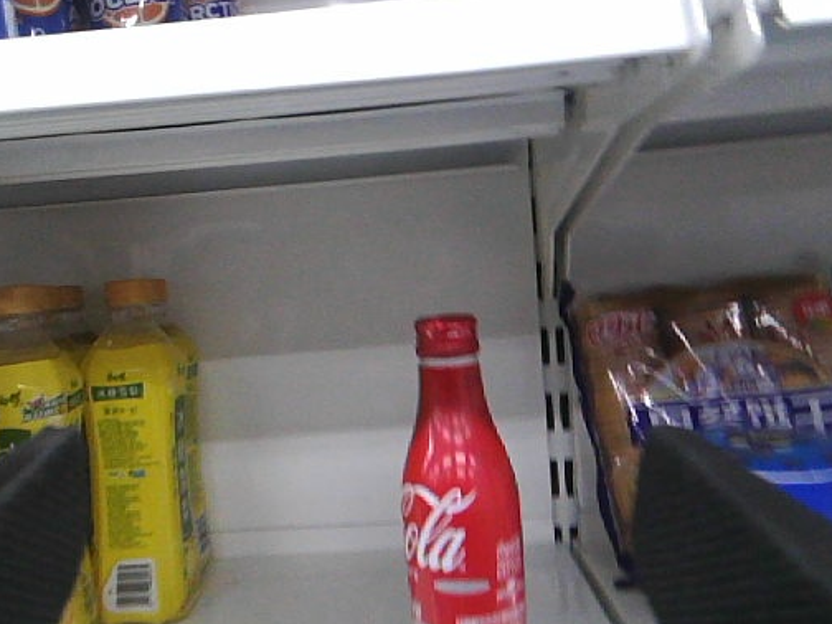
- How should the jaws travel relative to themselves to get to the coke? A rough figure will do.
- right: 4 centimetres, down: 15 centimetres and forward: 19 centimetres
